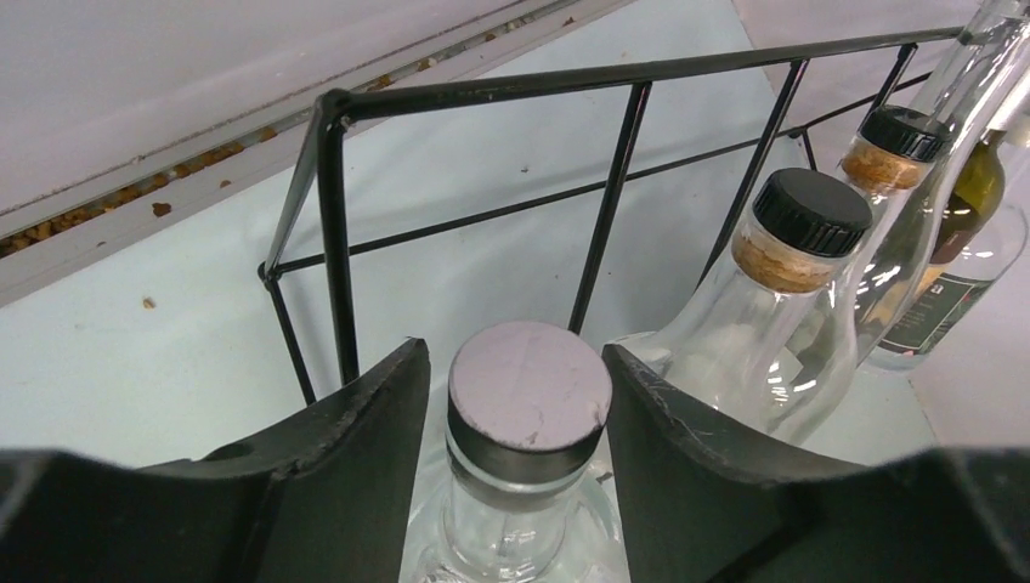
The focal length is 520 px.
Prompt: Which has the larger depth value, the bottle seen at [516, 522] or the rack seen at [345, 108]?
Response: The bottle.

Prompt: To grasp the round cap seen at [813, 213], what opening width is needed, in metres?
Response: 0.027 m.

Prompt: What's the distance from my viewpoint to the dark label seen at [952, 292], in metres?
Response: 0.388 m.

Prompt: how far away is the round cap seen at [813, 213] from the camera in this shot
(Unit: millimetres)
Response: 130 mm.

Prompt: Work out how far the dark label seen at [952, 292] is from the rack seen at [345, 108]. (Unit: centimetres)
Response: 46.4 cm.

